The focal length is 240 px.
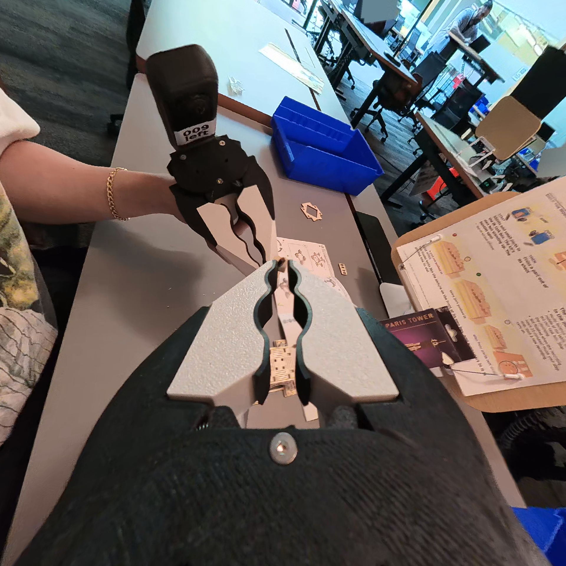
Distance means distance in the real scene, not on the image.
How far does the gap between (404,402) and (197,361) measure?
59 millimetres

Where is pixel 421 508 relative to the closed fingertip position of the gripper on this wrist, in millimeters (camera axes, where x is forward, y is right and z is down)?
(-111, 25, 54)

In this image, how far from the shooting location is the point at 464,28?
3846 millimetres

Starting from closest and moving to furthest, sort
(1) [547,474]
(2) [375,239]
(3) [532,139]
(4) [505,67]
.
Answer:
(2) [375,239]
(1) [547,474]
(3) [532,139]
(4) [505,67]

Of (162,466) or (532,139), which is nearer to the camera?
(162,466)

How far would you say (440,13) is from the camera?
450.2cm

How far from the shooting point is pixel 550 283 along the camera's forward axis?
1.183 ft

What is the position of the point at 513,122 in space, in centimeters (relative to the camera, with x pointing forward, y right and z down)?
(142.6, 138.7, -96.4)

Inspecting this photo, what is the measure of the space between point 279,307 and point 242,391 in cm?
35.2

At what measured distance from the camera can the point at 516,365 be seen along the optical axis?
358 mm

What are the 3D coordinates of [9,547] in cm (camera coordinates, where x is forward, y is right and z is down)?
(19.1, -22.0, 21.3)

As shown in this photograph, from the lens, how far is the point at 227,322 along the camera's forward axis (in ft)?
0.285

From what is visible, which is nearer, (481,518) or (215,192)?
(481,518)

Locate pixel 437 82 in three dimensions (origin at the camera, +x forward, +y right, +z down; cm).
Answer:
(423.3, 276.1, -358.1)

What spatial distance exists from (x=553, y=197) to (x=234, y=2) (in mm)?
1521

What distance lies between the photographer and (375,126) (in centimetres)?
369.1

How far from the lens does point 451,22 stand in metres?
4.270

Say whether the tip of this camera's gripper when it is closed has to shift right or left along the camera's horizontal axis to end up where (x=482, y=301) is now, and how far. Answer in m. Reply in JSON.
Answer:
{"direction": "right", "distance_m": 0.336}

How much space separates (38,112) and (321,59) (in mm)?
4217

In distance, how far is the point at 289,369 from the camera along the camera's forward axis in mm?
336

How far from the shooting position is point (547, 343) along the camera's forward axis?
1.134 feet

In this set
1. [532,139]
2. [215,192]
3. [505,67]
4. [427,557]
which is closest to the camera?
[427,557]

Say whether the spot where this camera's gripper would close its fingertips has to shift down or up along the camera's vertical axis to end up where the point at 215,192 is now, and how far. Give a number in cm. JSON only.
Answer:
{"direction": "up", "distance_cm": 7.3}

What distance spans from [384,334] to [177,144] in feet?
0.785

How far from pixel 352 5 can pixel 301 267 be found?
5104 mm

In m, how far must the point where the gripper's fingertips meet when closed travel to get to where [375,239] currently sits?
0.606

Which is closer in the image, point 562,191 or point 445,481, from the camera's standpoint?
point 445,481
